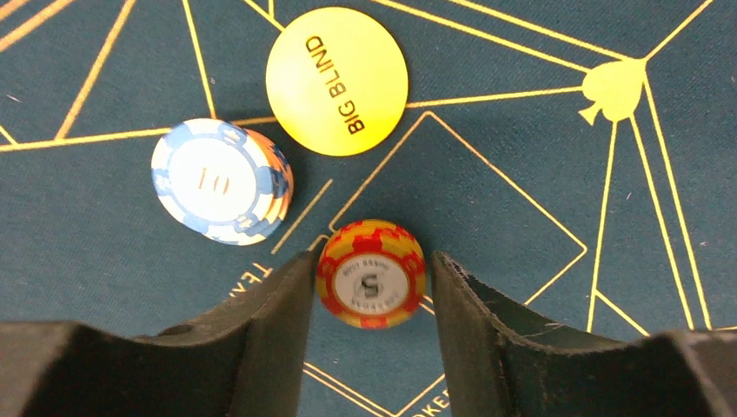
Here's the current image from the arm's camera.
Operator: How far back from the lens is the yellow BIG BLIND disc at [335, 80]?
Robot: 5.0in.
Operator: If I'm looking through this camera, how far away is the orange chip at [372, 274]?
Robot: 5.4in.
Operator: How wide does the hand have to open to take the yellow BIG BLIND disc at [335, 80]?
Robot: 1.9in.
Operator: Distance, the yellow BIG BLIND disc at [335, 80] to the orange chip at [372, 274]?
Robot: 2.7in.
